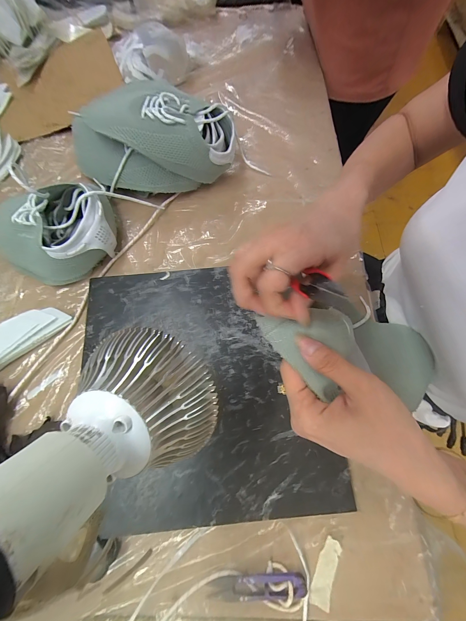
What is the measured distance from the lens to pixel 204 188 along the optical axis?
17.32 inches

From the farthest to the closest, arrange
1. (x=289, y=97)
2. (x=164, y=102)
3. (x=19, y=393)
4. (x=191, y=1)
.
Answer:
(x=191, y=1) → (x=289, y=97) → (x=164, y=102) → (x=19, y=393)

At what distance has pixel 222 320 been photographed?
337 mm

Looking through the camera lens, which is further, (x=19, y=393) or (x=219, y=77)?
(x=219, y=77)

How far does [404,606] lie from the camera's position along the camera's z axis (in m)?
0.252

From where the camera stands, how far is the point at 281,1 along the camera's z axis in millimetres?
656

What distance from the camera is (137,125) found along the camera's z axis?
35.4 cm

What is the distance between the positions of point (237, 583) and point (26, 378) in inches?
13.48

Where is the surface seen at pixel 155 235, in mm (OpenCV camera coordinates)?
(-129, -125, 412)

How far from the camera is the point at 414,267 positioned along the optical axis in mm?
228

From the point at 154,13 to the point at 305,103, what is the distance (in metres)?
0.492

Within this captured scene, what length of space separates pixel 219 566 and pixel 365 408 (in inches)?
9.66

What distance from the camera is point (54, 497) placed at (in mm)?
82

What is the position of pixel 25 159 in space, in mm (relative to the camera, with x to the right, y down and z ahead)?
(-395, -288, 472)

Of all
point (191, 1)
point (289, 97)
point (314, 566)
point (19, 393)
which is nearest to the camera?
point (314, 566)

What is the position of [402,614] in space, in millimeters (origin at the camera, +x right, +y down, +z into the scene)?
(171, 306, 250)

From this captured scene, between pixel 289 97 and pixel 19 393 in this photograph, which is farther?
pixel 289 97

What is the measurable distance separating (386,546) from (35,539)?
1.146 ft

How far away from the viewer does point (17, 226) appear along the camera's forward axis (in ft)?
1.186

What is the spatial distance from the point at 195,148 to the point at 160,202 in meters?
0.103

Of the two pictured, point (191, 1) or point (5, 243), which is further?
point (191, 1)

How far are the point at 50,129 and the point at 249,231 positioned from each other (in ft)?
1.554

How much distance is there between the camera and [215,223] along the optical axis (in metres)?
0.416
